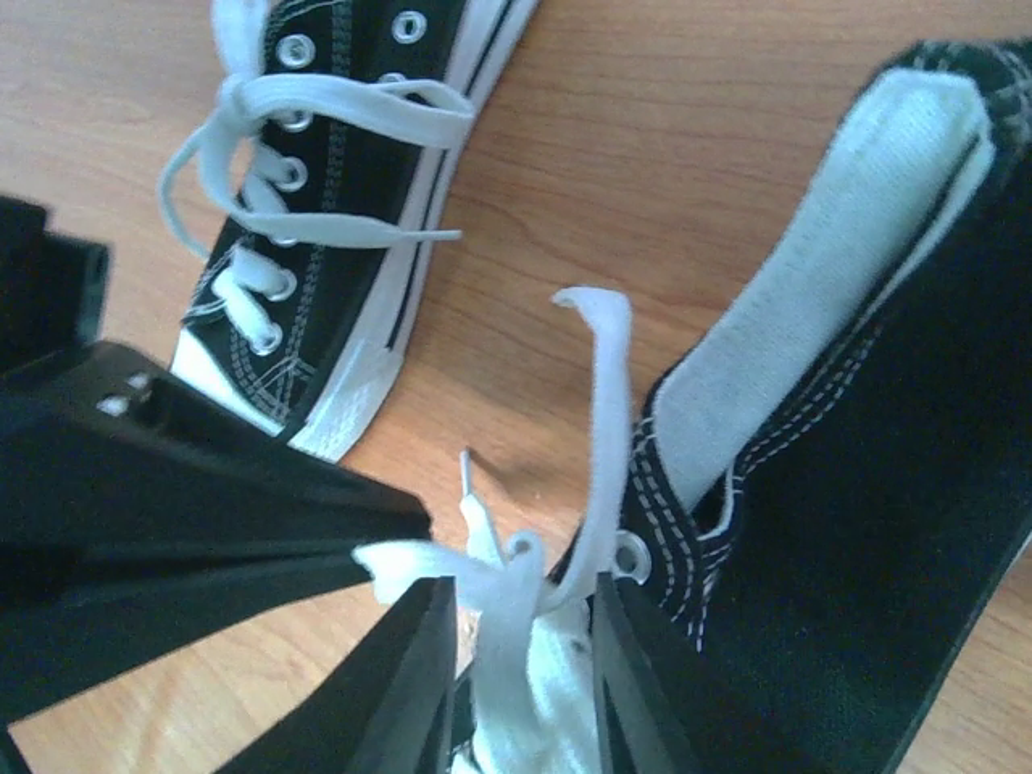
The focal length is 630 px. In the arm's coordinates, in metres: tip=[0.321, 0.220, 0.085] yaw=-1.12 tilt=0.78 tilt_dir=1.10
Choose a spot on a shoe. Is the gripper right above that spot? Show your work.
Shoe: at (357, 97)
Spot straight below the gripper: (549, 601)
Gap right in the picture: about -0.058 m
Gap up in the picture: about 0.112 m
Picture right, in the arm's axes = (cos(yaw), sin(yaw)) = (cos(-1.12), sin(-1.12)) = (0.436, -0.900)
Picture up, in the arm's axes = (-sin(yaw), cos(yaw)) = (0.900, 0.436)
Move = gap right * picture right + gap up * picture up = -0.058 * (0.436, -0.900) + 0.112 * (0.900, 0.436) = (0.076, 0.101) m
Goal = tip + move = (0.321, 0.220) + (0.076, 0.101) = (0.397, 0.321) m
Length of the move = sqrt(0.076^2 + 0.101^2) = 0.126 m
Lined up (within 0.02 m)? 0.126 >= 0.02, so no
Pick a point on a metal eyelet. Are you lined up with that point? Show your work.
Metal eyelet: at (295, 49)
Spot straight below the gripper: (549, 601)
Gap right in the picture: about -0.092 m
Gap up in the picture: about 0.143 m
Picture right, in the arm's axes = (cos(yaw), sin(yaw)) = (cos(-1.12), sin(-1.12)) = (0.436, -0.900)
Picture up, in the arm's axes = (-sin(yaw), cos(yaw)) = (0.900, 0.436)
Move = gap right * picture right + gap up * picture up = -0.092 * (0.436, -0.900) + 0.143 * (0.900, 0.436) = (0.089, 0.145) m
Goal = tip + move = (0.321, 0.220) + (0.089, 0.145) = (0.410, 0.365) m
Length of the move = sqrt(0.089^2 + 0.145^2) = 0.170 m
Lined up (within 0.02 m)? 0.170 >= 0.02, so no
